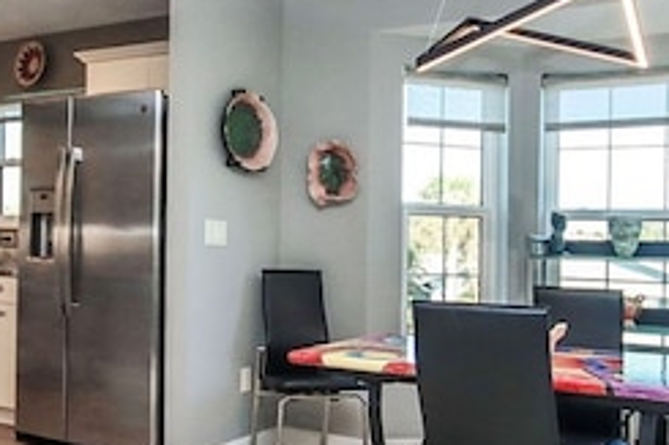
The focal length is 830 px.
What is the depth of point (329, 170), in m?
4.39
